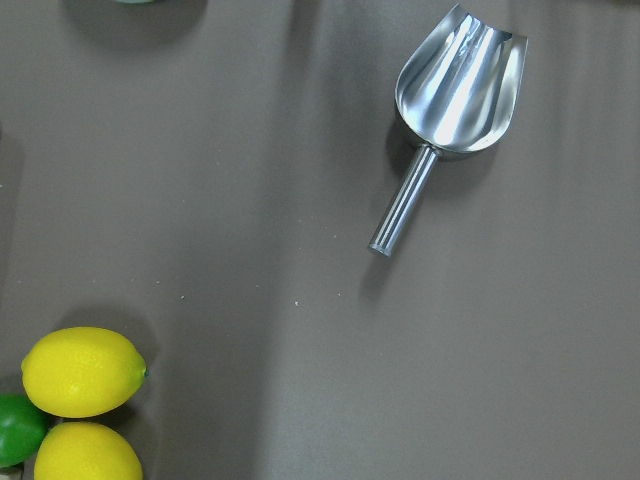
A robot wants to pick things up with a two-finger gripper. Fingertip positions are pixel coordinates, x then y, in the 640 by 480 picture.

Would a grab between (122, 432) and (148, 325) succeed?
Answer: No

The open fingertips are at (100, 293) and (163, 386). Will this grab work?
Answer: No

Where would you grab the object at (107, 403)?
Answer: [[81, 424], [98, 315]]

